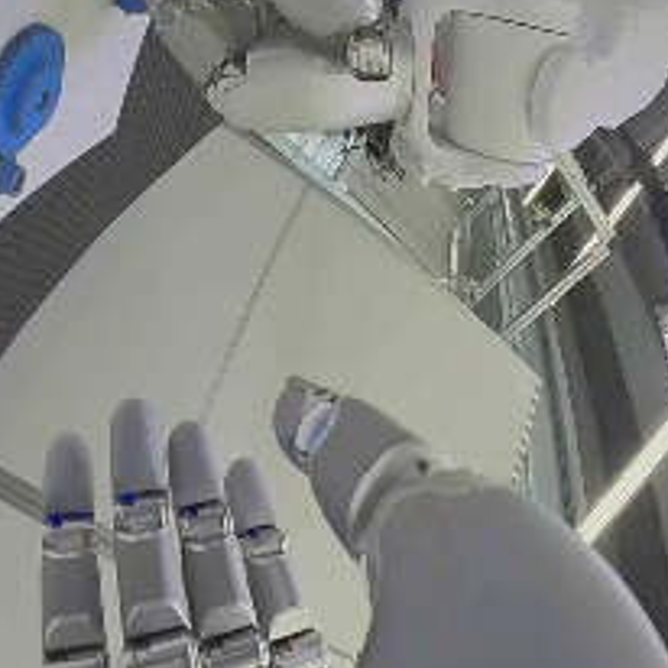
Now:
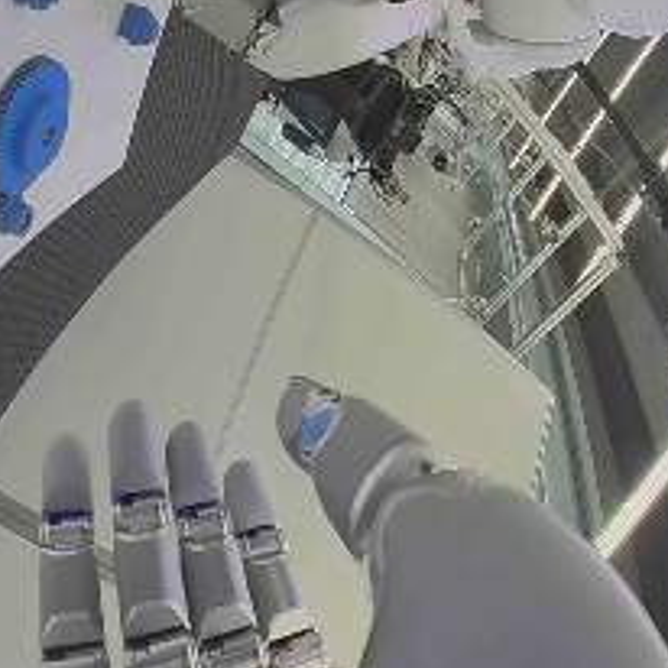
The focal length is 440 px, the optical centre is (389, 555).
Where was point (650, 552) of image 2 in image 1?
[631, 539]
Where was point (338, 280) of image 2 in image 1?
[328, 254]
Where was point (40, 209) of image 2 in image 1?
[32, 170]
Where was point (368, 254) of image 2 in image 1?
[358, 229]
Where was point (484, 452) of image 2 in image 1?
[468, 431]
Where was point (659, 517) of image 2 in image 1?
[642, 505]
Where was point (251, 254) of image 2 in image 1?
[241, 225]
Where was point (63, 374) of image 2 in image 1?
[49, 340]
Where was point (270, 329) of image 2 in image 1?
[258, 300]
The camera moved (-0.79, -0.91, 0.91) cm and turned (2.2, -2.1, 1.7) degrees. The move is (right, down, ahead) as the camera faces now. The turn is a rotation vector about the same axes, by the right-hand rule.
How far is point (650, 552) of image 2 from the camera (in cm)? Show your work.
Same point in image 1: (631, 539)
Lens distortion: too large to triangulate
Estimated depth ≈ 239.4 cm
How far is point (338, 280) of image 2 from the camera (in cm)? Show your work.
Same point in image 1: (328, 254)
Lens distortion: too large to triangulate
Estimated depth ≈ 121.2 cm
